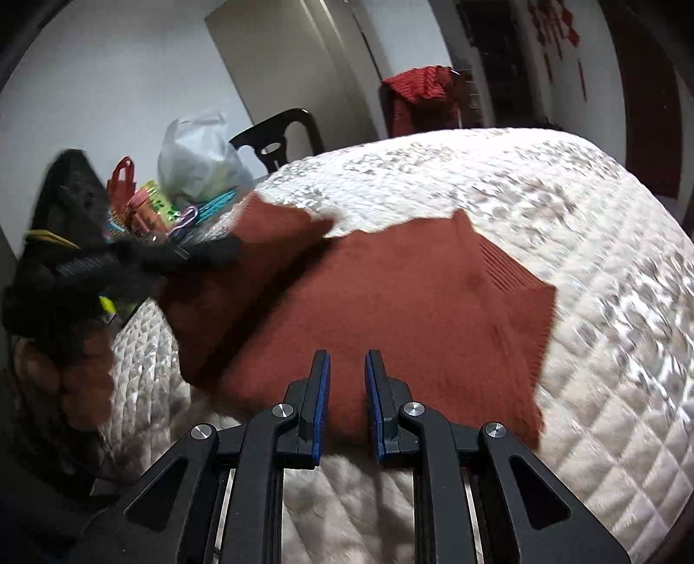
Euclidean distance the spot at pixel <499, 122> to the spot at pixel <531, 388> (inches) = 139.5
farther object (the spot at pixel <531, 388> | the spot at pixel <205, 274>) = spot at pixel <205, 274>
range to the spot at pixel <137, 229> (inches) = 24.8
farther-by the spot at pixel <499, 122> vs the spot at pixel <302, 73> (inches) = 57.0
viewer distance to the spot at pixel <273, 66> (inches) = 35.0
